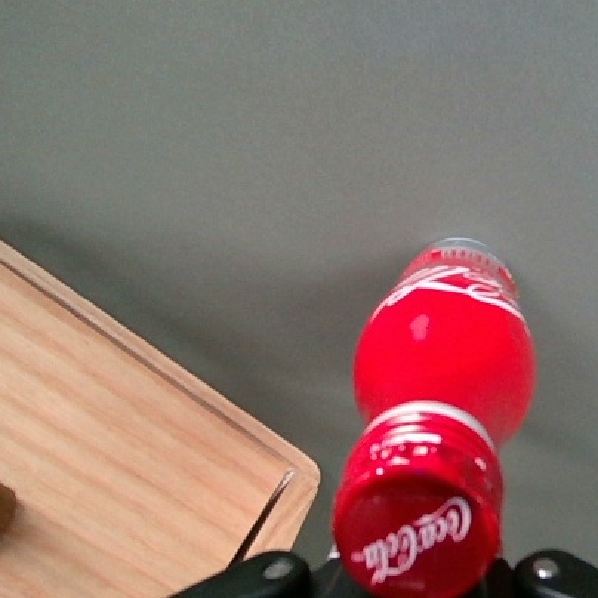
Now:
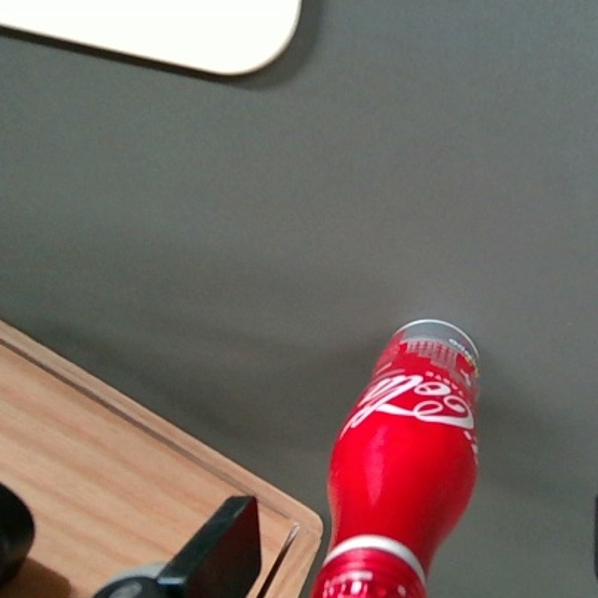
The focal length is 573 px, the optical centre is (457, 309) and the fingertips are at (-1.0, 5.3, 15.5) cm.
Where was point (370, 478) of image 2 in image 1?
[418, 352]
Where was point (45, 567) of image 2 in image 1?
out of view
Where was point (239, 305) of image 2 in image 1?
[240, 209]
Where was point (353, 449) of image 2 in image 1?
[392, 323]
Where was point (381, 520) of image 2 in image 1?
[440, 386]
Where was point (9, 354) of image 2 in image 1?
out of view
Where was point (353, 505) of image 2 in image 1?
[397, 375]
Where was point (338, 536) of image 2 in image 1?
[378, 409]
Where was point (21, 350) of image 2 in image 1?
out of view
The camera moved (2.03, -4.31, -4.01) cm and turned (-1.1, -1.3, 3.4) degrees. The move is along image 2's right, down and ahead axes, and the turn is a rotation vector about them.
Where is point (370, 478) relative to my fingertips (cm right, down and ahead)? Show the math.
In image 1: (418, 352)
Lens distortion: small
Corrected for the turn = (418, 352) rotated by (1.1, 1.3, -3.4) degrees = (433, 343)
Parallax in y = 343 - 478 = -135 px
Pixels from centre = 343 - 309 = 34 px
Depth = (focal length × move down - pixels from centre × move ahead) / parallax = (573 × (-4.31) - 34 × (-4.01)) / (-135) = (-2469.63 - (-136.34)) / (-135) = -2333.29 / (-135) = 17.3 cm
Right of the camera = (x - centre x) × depth / focal length = (370 - 457) × 17.3 / 573 = -2.6 cm
Down from the camera = (y - centre y) × depth / focal length = (478 - 309) × 17.3 / 573 = 5.1 cm
Offset = (right, down, depth) - fingertips = (-2.6, 5.1, 17.3) - (-1.0, 5.3, 15.5) = (-1.6, -0.2, 1.8) cm
Between the fingers? no
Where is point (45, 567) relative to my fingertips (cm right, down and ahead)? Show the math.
In image 1: out of view, so can't triangulate
Depth by eye ≈ 20.7 cm
Right of the camera ≈ -15.1 cm
Down from the camera ≈ 9.5 cm
Offset = (right, down, depth) - fingertips = (-15.1, 9.5, 20.7) - (-1.0, 5.3, 15.5) = (-14.1, 4.2, 5.2) cm
Between the fingers? no
